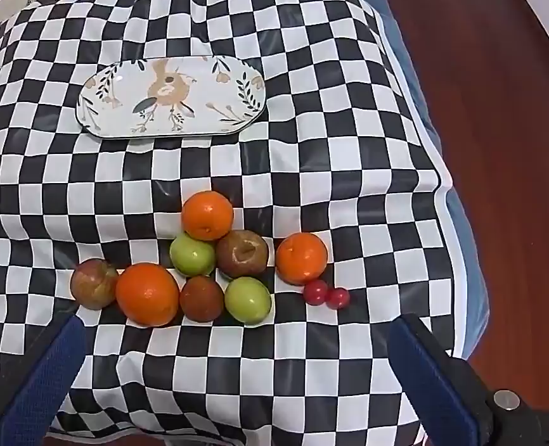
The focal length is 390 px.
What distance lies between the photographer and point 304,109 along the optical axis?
0.503 meters

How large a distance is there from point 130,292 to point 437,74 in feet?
5.181

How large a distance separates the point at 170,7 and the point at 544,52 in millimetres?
2059

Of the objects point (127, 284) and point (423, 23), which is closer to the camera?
point (127, 284)

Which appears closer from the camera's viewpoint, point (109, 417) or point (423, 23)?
point (109, 417)

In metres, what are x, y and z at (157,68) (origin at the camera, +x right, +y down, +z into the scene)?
(-0.175, -0.235, 0.544)

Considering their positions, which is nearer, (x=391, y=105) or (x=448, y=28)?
(x=391, y=105)

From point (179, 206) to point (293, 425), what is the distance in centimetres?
29.7

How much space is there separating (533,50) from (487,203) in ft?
3.546

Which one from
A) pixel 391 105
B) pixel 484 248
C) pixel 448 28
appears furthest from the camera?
pixel 448 28

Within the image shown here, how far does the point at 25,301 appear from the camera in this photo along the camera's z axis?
45.0 cm

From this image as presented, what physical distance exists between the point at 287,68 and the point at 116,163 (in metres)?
0.277

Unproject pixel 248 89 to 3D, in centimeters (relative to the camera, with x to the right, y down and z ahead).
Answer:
(-3.5, -19.0, 53.6)

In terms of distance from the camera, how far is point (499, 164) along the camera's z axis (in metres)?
1.365

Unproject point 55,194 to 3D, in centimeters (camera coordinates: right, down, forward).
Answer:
(-28.4, -3.5, 45.3)

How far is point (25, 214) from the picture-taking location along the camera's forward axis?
454mm

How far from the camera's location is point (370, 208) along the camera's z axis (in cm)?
49.8

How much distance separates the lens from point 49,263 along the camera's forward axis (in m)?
0.476

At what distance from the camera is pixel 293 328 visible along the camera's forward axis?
43.9 cm

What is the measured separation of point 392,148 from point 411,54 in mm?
1339

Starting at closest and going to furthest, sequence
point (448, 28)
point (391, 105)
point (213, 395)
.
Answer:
1. point (213, 395)
2. point (391, 105)
3. point (448, 28)

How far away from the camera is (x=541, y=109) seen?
4.821 ft

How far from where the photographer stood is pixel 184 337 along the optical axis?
0.427 m
